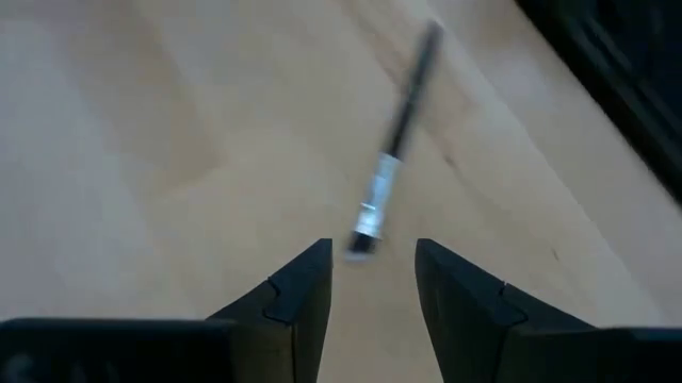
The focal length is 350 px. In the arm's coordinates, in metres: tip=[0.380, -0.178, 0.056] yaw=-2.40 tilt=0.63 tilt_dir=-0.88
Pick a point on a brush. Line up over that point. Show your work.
Brush: pixel (392, 149)
Going straight down, the gripper lands at: (361, 268)
Gap right in the picture ≈ 0.016 m
Gap up in the picture ≈ 0.061 m
Picture right, in the arm's axes = (cos(yaw), sin(yaw)) = (cos(-2.40), sin(-2.40)) = (-0.737, -0.675)
Picture up, in the arm's axes = (-sin(yaw), cos(yaw)) = (0.675, -0.737)
Move = gap right × picture right + gap up × picture up = 0.016 × (-0.737, -0.675) + 0.061 × (0.675, -0.737) = (0.029, -0.056) m
New position = tip + move = (0.380, -0.178) + (0.029, -0.056) = (0.409, -0.234) m
Distance to move = √(0.029² + (-0.056)²) = 0.063 m
Lined up before moving (within 0.02 m)? 0.063 ≥ 0.02, so no
